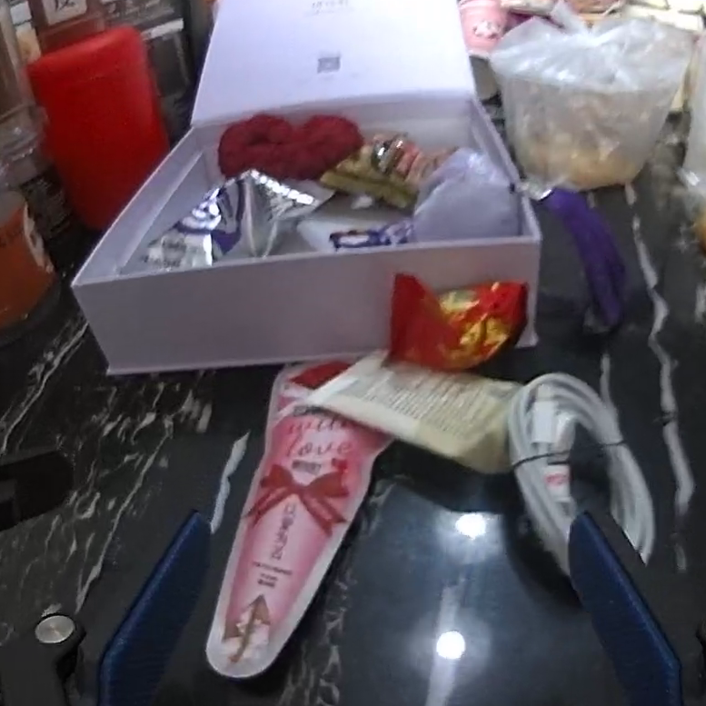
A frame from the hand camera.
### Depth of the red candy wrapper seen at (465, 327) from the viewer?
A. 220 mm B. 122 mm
A

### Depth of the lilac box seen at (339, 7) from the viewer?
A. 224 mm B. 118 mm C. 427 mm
C

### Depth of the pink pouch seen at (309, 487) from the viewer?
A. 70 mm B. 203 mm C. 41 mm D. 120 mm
B

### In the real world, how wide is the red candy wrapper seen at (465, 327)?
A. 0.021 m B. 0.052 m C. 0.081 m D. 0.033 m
D

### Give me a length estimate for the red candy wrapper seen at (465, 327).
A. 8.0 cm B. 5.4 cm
B

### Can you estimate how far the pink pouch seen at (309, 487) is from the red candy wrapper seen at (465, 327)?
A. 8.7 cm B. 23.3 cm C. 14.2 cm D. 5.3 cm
A

